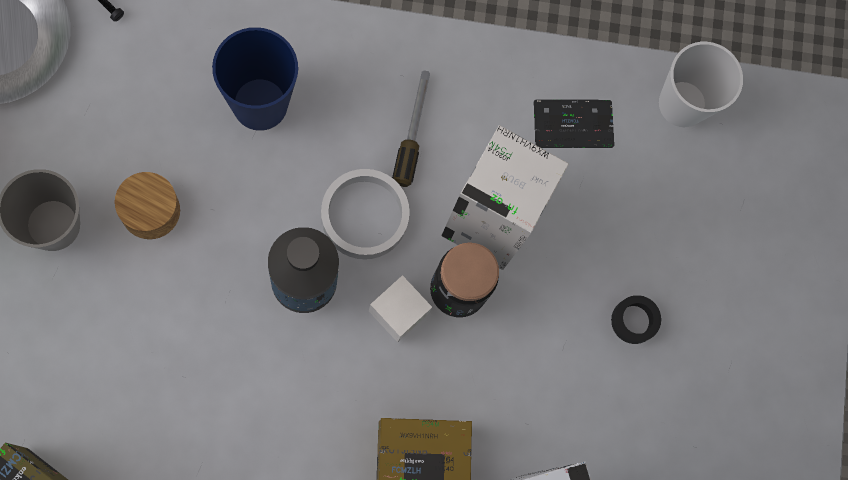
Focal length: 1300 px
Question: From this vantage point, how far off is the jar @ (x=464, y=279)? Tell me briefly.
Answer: From the viewpoint of this photo, the jar @ (x=464, y=279) is 1.25 meters away.

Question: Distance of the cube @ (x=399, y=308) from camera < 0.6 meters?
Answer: No.

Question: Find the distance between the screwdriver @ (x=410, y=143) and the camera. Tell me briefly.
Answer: The depth of the screwdriver @ (x=410, y=143) is 1.36 meters.

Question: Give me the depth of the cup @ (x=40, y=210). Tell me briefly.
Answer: The distance between the lens and the cup @ (x=40, y=210) is 1.33 meters.

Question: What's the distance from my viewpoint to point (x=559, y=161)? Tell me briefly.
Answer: In this image, the depth of point (x=559, y=161) is roughly 1.20 meters.

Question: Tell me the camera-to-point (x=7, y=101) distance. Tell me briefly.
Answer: The range from the camera to point (x=7, y=101) is 1.34 meters.

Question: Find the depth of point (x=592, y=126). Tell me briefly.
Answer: Point (x=592, y=126) is at a depth of 1.40 meters.

